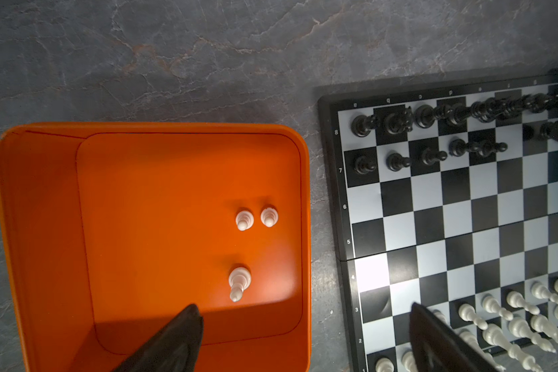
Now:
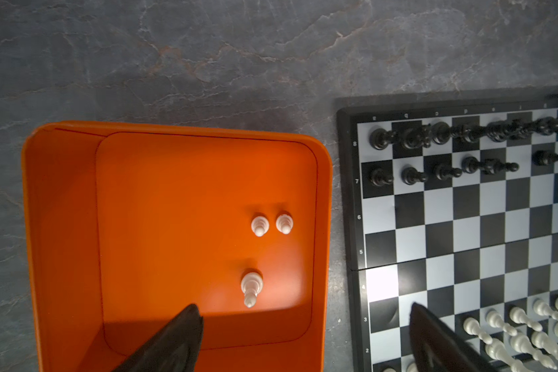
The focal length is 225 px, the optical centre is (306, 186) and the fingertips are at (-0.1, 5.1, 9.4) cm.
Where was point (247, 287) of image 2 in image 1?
[234, 282]
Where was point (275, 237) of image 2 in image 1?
[260, 231]
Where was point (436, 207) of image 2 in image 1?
[424, 193]
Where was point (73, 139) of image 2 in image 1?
[49, 142]
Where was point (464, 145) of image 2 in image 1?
[450, 127]
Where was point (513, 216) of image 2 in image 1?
[505, 198]
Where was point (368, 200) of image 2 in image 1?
[352, 188]
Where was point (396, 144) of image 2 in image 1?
[379, 130]
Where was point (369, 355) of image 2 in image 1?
[363, 345]
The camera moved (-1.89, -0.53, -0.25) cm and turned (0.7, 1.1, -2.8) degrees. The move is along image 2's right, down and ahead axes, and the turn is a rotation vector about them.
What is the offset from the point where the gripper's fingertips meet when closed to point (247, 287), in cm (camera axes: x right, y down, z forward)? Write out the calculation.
Match in image 1: (234, 282)
Lens distortion: small
Corrected for the turn = (234, 282) rotated by (-0.7, -1.1, 2.8) degrees = (224, 282)
Disparity in x = 224 - 247 = -23 px
Pixels from centre = 224 - 306 = -82 px
Depth = (focal length * move right - pixels from centre * move ahead) / disparity = (225 * (-1.89) - (-82) * (-0.25)) / (-23) = (-425.25 - 20.5) / (-23) = -445.75 / (-23) = 19.4 cm
Right of the camera ≈ -5.1 cm
Down from the camera ≈ 8.2 cm
Offset = (right, down, depth) - fingertips = (-5.1, 8.2, 19.4) - (-0.1, 5.1, 9.4) = (-5.0, 3.1, 10.0) cm
Would the fingertips close on that exact spot? no
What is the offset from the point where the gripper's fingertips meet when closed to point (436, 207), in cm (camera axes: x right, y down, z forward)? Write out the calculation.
Match in image 1: (424, 193)
Lens distortion: small
Corrected for the turn = (424, 193) rotated by (-0.7, -1.1, 2.8) degrees = (418, 201)
Disparity in x = 418 - 436 = -18 px
Pixels from centre = 418 - 306 = 112 px
Depth = (focal length * move right - pixels from centre * move ahead) / disparity = (225 * (-1.89) - 112 * (-0.25)) / (-18) = (-425.25 - (-28)) / (-18) = -397.25 / (-18) = 22.1 cm
Right of the camera = (x - centre x) * depth / focal length = (436 - 306) * 22.1 / 225 = 12.8 cm
Down from the camera = (y - centre y) * depth / focal length = (207 - 186) * 22.1 / 225 = 2.1 cm
Offset = (right, down, depth) - fingertips = (12.8, 2.1, 22.1) - (-0.1, 5.1, 9.4) = (12.9, -3.0, 12.7) cm
Would the fingertips close on that exact spot? no
